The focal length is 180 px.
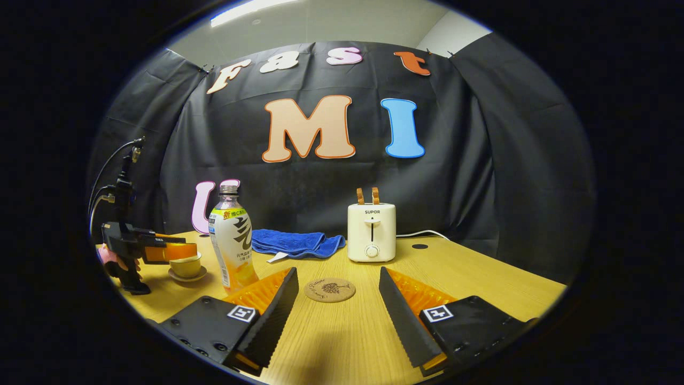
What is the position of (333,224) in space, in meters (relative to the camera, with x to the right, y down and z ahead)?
(-0.042, 0.142, 0.756)

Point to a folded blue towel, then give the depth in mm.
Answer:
(296, 242), 606 mm

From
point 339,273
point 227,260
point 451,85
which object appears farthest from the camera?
point 451,85

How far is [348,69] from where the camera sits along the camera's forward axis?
695 millimetres

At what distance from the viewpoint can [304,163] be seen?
2.390 ft

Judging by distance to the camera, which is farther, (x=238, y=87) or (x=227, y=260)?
(x=238, y=87)

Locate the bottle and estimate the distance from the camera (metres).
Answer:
(232, 240), 0.199 metres

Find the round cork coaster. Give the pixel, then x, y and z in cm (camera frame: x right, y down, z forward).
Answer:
[329,289], at (-2.6, 21.3, 30.3)

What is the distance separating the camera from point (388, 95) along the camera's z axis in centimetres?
69.5

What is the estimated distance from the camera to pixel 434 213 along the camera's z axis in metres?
0.691

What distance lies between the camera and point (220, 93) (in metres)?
0.717

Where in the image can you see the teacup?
[185, 266]

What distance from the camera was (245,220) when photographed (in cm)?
22.6

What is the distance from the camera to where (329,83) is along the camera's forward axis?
2.295ft

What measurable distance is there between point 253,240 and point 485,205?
1.017 metres

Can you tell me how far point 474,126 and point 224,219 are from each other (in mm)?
1024

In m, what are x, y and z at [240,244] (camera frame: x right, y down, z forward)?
(-0.148, 0.078, 0.208)

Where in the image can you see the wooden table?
(481, 278)

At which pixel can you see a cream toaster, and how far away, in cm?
[371, 232], 44.0 cm

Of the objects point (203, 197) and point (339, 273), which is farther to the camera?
point (203, 197)

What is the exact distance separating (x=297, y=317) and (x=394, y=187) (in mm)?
657

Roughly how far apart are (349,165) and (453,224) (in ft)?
1.878

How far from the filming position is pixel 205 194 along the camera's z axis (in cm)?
74.1
